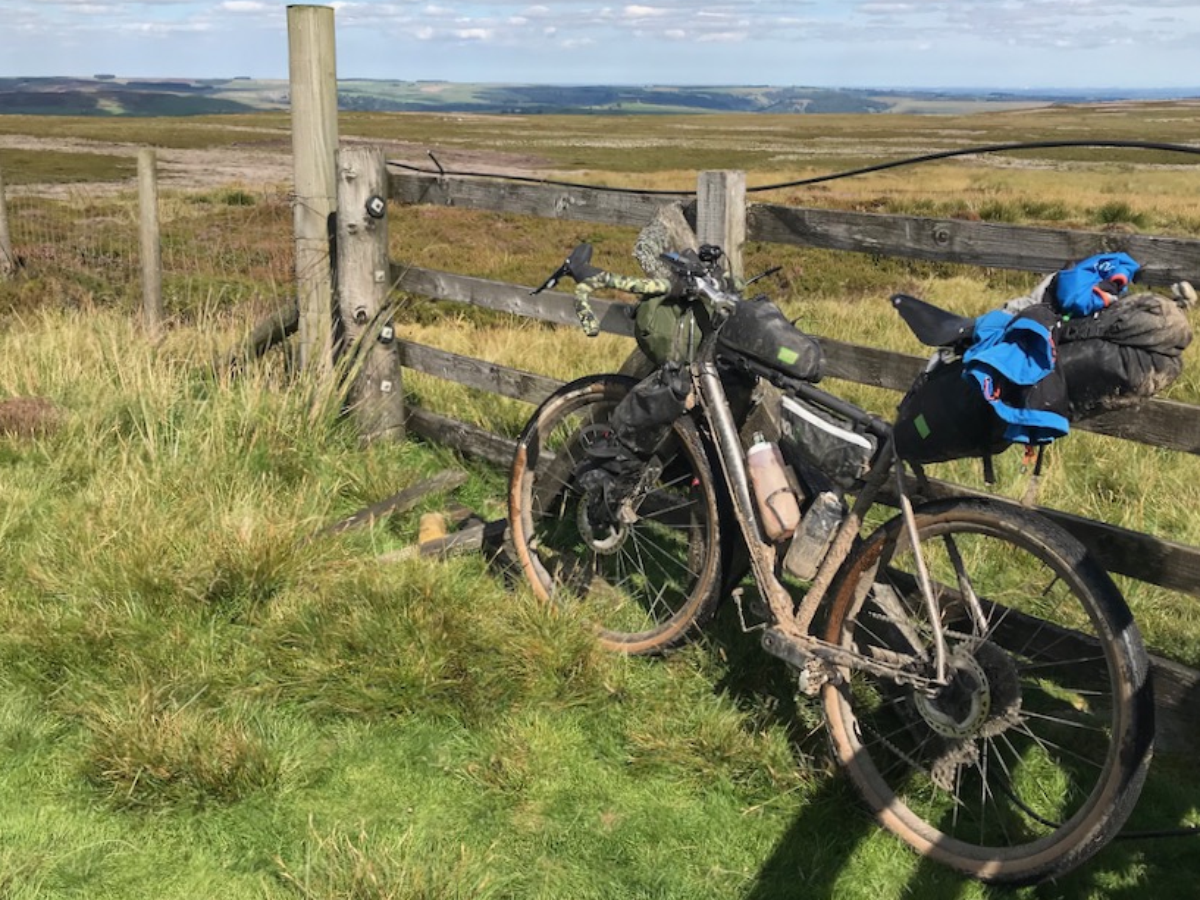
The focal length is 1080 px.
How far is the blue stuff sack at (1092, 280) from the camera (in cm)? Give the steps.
Endpoints: (1052, 306), (1138, 263)
True size ≈ 25.8 cm
Apparent size = sqrt((1138 - 1052)^2 + (306 - 263)^2) = 96 px
Depth = focal length * true size / apparent size = 1080 * 25.8 / 96 = 290.2 cm
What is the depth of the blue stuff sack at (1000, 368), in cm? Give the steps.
Endpoints: (1001, 309), (1027, 446)
True size ≈ 36.8 cm
Apparent size = sqrt((1027 - 1001)^2 + (446 - 309)^2) = 139 px
Depth = focal length * true size / apparent size = 1080 * 36.8 / 139 = 285.9 cm
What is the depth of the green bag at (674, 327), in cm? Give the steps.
Endpoints: (632, 320), (706, 320)
True size ≈ 26.9 cm
Apparent size = 706 - 632 = 74 px
Depth = focal length * true size / apparent size = 1080 * 26.9 / 74 = 392.6 cm
